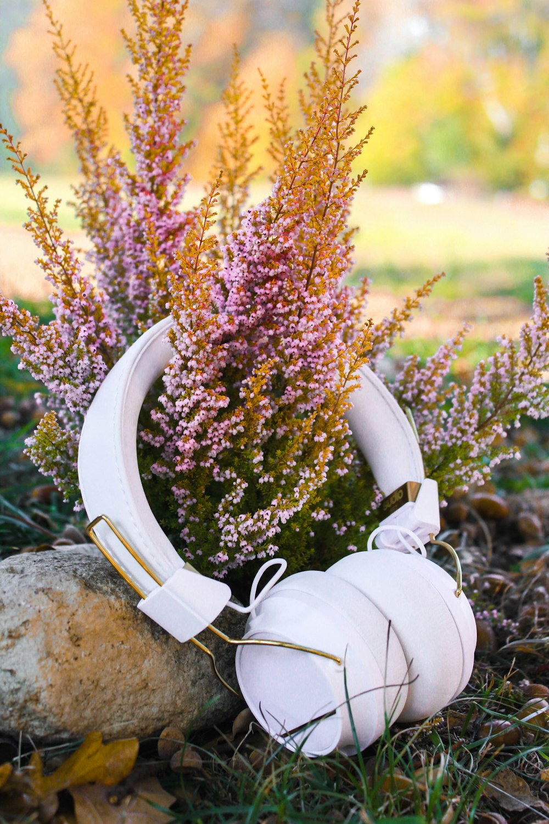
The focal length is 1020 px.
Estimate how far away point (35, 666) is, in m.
0.421
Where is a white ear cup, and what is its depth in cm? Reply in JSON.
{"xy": [320, 677], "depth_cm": 42.2}
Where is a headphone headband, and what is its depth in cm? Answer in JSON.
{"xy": [140, 522], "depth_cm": 42.9}
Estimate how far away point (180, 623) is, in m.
0.426
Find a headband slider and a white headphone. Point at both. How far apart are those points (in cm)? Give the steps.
Headband slider: at (185, 603), depth ≈ 42.0 cm
White headphone: at (298, 617), depth ≈ 42.9 cm
Difference across the image ≈ 4.8 cm
Depth difference = 42.9 − 42.0 = 0.9 cm
Distance = √(difference across the image² + depth difference²) = √(4.8² + 0.9²) = 4.9 cm
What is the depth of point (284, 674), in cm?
43.5
